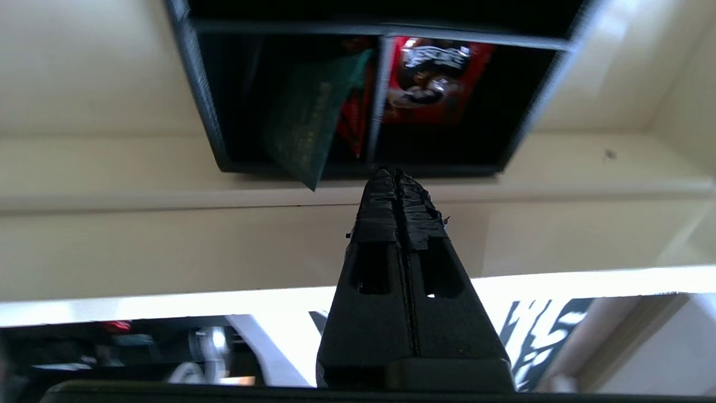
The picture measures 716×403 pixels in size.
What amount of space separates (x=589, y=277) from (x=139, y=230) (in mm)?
271

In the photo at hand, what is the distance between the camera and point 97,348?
434 mm

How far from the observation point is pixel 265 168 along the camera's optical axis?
20.7 centimetres

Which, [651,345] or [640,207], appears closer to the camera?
[640,207]

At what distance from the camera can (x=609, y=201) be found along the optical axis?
25.0 cm

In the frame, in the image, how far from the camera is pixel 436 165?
0.229 meters

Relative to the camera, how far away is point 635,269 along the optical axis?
8.13 inches

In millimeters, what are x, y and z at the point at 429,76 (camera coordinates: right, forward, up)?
(42, 218, 76)

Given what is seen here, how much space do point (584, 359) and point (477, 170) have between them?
503 mm

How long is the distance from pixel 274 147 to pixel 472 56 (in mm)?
127

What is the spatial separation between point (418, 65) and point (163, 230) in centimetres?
18.3

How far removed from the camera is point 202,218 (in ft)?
0.737

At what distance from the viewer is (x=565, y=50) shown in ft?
0.552

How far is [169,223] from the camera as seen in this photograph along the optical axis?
0.223m

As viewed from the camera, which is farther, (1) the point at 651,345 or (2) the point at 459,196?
(1) the point at 651,345

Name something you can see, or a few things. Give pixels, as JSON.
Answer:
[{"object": "organizer box", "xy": [358, 101]}]

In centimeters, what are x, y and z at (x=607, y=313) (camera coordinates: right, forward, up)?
(35.9, 51.8, -16.1)
